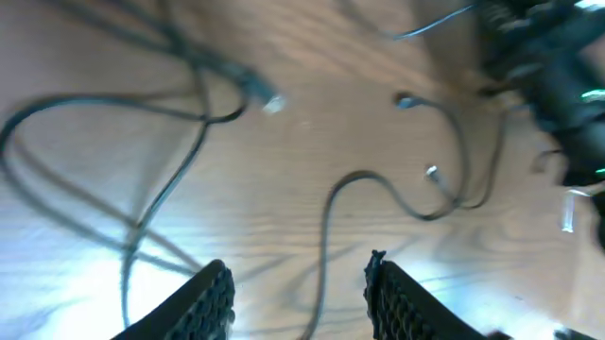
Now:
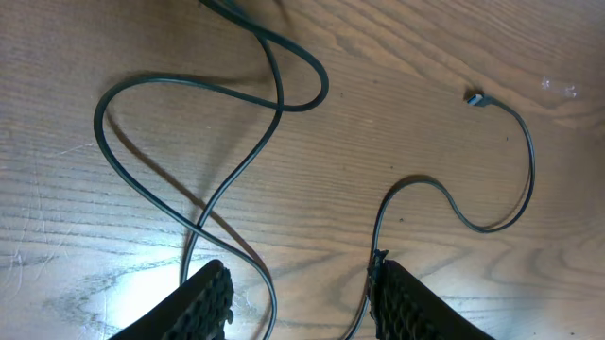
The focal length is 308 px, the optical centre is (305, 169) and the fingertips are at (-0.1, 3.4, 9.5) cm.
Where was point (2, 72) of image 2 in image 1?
out of view
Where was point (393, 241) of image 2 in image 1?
[344, 237]
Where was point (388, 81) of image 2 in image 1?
[318, 83]
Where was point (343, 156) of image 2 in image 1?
[282, 160]
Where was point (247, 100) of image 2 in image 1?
[172, 115]
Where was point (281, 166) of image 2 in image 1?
[219, 177]
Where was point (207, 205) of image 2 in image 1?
[143, 225]
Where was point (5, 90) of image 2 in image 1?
out of view
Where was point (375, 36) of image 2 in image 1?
[302, 40]
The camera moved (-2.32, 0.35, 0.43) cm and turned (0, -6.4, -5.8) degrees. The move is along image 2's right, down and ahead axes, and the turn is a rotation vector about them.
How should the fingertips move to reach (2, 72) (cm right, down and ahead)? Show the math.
In image 1: out of view, so can't triangulate
Estimated depth ≈ 17.7 cm
Right of the camera ≈ -17.6 cm
Down from the camera ≈ -5.7 cm
From the fingertips = (right, down, depth) − fingertips = (-17.6, -5.7, 17.7) − (-0.1, 3.4, 9.5) = (-17.5, -9.1, 8.2) cm
Between the fingers? no
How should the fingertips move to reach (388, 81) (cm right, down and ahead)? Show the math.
In image 1: (318, 83)
Lens distortion: small
Corrected for the turn = (318, 83) rotated by (0, 6.4, 5.8) degrees = (362, 85)
Parallax in x = 362 − 388 = -26 px
Pixels from centre = 362 − 305 = 57 px
Depth = (focal length × move right − pixels from centre × move ahead) / parallax = (308 × (-2.32) − 57 × 0.43) / (-26) = (-714.56 − 24.51) / (-26) = -739.07 / (-26) = 28.4 cm
Right of the camera = (x − centre x) × depth / focal length = (388 − 305) × 28.4 / 308 = 7.7 cm
Down from the camera = (y − centre y) × depth / focal length = (81 − 169) × 28.4 / 308 = -8.1 cm
From the fingertips = (right, down, depth) − fingertips = (7.7, -8.1, 28.4) − (-0.1, 3.4, 9.5) = (7.8, -11.5, 18.9) cm
Between the fingers? no
